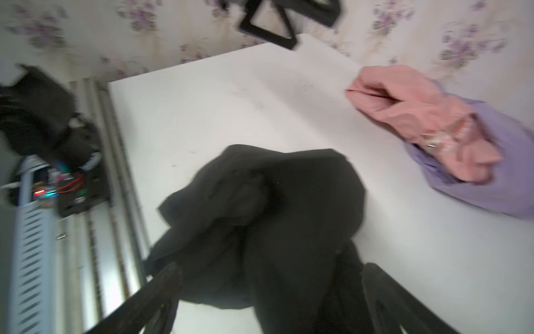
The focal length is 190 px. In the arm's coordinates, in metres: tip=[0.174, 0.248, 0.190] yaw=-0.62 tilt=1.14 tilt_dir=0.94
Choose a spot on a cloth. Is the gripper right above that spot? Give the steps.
Cloth: pixel (392, 93)
Going straight down, the gripper lands at: (265, 298)
Offset right in the picture ≈ 0.267 m
Offset up in the picture ≈ 0.340 m
Picture right, in the arm's axes = (cos(yaw), sin(yaw)) = (cos(-0.62), sin(-0.62)) = (0.814, -0.581)
Picture up, in the arm's axes = (-sin(yaw), cos(yaw)) = (0.581, 0.814)
Move = offset right * picture right + offset up * picture up = 0.267 * (0.814, -0.581) + 0.340 * (0.581, 0.814) = (0.415, 0.122) m
Goal = tip + move = (0.174, 0.248) + (0.415, 0.122) = (0.589, 0.370) m
Distance to move = sqrt(0.415^2 + 0.122^2) = 0.433 m
Lined up (within 0.02 m)? 0.433 >= 0.02, so no
